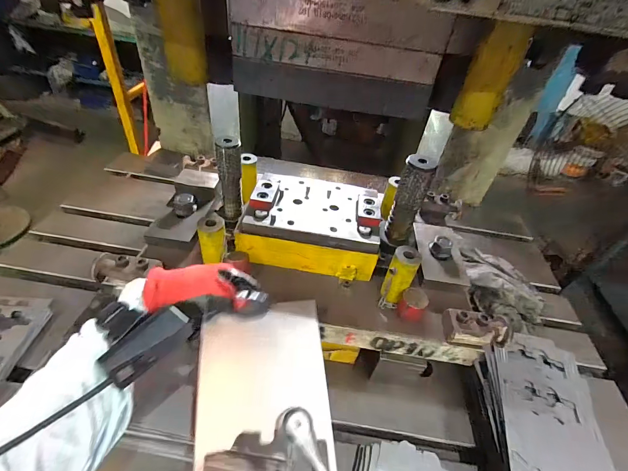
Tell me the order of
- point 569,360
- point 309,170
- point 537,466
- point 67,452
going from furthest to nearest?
1. point 309,170
2. point 569,360
3. point 537,466
4. point 67,452

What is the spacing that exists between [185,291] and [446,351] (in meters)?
0.40

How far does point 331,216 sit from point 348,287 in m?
0.12

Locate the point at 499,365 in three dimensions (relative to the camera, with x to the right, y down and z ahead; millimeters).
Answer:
(315, 221, 545)

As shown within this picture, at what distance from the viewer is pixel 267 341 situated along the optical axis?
32.4cm

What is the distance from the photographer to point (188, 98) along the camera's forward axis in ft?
2.94

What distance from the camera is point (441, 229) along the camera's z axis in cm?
63.9

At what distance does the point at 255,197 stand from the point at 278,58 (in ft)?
0.80

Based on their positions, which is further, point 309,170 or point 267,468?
point 309,170

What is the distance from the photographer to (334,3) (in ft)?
1.01

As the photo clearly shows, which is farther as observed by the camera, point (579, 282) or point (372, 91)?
point (579, 282)

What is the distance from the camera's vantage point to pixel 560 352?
1.881 ft

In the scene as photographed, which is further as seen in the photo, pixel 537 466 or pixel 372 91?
pixel 537 466

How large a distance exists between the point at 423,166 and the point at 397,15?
222mm

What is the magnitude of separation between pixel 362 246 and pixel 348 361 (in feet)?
0.68

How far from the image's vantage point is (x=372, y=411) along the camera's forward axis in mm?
537

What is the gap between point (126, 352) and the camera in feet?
0.85

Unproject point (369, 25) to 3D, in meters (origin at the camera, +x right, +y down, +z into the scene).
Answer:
(0.054, -0.206, 0.316)

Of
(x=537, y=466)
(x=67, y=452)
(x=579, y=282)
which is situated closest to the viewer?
(x=67, y=452)

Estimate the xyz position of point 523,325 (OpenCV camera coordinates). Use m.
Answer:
(0.428, 0.185, 0.657)

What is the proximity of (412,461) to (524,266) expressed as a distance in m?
0.69

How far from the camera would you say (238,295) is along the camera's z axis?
33.3 centimetres

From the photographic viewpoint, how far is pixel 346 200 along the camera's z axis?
1.898 feet
